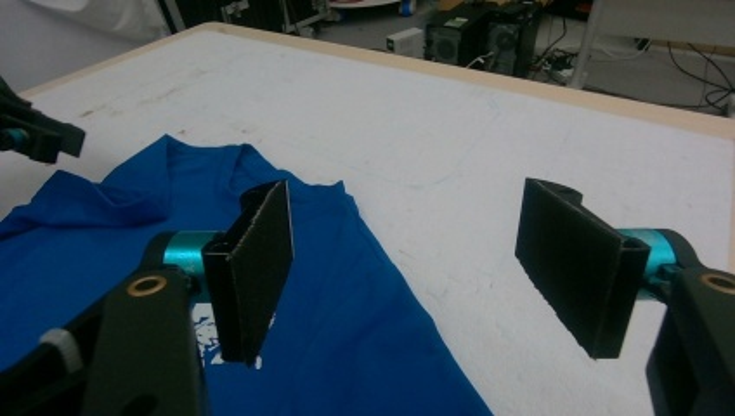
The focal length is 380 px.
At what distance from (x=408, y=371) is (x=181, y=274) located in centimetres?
16.0

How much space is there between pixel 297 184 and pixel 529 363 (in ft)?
0.725

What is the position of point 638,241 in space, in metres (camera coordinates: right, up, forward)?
(0.050, -0.006, 0.069)

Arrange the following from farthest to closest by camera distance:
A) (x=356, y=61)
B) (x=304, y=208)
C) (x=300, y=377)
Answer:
(x=356, y=61) > (x=304, y=208) > (x=300, y=377)

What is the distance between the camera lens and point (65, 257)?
29.0 cm

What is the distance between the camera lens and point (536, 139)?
1.169 feet

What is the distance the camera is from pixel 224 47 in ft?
2.055

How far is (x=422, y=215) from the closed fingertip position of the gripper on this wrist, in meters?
0.186

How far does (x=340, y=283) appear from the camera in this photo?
247 millimetres

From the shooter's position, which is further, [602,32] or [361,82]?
[602,32]

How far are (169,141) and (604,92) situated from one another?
192.9cm

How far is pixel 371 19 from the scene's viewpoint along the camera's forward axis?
2.572m

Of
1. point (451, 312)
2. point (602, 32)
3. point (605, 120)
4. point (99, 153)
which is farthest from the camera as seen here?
point (602, 32)

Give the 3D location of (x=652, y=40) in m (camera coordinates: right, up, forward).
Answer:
(1.529, 0.893, 2.001)

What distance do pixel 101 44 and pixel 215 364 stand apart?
6.264ft

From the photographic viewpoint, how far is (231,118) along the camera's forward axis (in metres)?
0.440

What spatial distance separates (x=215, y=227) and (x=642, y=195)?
336 mm

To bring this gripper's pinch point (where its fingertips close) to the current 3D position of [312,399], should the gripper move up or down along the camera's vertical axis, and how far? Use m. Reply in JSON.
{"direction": "down", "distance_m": 0.094}

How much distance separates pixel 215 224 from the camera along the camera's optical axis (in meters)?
0.303

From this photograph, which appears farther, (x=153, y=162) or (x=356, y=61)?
(x=356, y=61)

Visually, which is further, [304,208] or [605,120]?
[605,120]

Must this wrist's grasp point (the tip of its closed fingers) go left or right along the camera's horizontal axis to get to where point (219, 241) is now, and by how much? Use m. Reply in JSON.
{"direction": "left", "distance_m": 0.039}

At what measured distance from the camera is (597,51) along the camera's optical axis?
2.038 m

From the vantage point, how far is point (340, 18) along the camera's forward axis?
256.7cm

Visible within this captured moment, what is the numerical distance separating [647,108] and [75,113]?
67.5 centimetres

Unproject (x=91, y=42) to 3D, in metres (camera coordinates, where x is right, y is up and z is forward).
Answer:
(-1.160, 0.694, 1.571)

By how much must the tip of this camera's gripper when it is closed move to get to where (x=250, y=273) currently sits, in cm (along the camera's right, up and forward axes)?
(-3.3, -0.7, -3.3)
